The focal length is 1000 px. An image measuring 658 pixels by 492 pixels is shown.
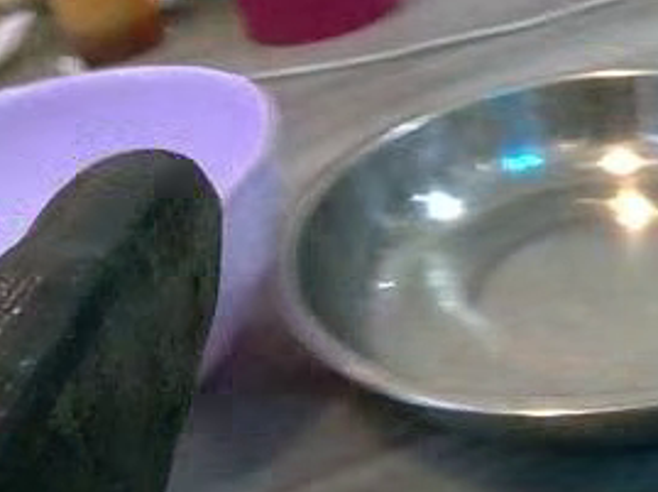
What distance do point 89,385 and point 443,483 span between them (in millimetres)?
153

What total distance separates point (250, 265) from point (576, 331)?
8.1cm

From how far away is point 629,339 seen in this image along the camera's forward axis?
233 mm

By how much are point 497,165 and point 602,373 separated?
0.268 ft

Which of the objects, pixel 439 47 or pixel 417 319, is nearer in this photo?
pixel 417 319

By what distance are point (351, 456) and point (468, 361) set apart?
0.116 feet

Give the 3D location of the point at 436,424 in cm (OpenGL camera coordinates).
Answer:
(2.3, -3.8, -21.2)

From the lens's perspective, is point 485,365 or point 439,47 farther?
point 439,47

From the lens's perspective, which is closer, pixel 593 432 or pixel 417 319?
pixel 593 432

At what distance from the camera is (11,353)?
0.07 meters

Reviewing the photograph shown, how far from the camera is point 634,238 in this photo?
0.26 meters

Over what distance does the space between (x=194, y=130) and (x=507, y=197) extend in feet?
0.29

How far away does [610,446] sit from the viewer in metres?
0.20

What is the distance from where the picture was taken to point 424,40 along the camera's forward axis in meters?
0.46

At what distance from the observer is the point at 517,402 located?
0.19 m

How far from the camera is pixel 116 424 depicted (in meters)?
0.08

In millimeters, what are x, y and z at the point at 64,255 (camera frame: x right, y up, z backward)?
(-19, -1, -78)

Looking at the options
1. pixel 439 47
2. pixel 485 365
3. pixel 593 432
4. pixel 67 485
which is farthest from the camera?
pixel 439 47

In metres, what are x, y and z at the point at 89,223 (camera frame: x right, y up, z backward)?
(-0.019, 0.002, -0.083)

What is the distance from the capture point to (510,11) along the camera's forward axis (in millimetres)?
464

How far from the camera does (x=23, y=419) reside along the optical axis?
2.56 inches

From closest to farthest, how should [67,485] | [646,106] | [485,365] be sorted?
[67,485]
[485,365]
[646,106]

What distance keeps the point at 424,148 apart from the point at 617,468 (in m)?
0.12
